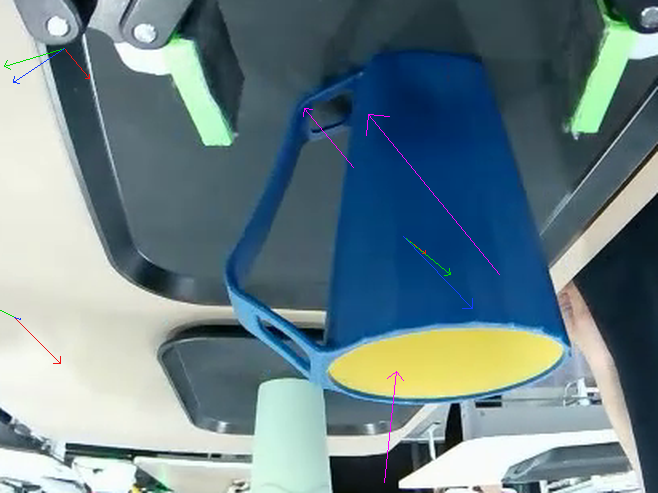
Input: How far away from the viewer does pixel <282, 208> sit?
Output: The depth is 0.300m.
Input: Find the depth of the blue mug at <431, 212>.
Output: Looks like 0.161m.
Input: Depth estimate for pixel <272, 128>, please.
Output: 0.246m.
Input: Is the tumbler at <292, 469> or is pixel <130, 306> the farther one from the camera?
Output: The tumbler at <292, 469> is more distant.
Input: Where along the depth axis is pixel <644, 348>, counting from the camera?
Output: 0.370m, roughly.
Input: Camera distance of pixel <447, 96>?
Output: It's 0.190m away.
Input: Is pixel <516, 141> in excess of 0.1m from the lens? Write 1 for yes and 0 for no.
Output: 1
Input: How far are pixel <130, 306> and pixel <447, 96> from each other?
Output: I get 0.306m.
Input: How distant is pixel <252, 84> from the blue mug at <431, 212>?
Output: The distance is about 0.103m.
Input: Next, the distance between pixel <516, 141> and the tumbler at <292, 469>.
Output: About 0.378m apart.
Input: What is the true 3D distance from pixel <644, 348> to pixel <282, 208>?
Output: ~0.276m
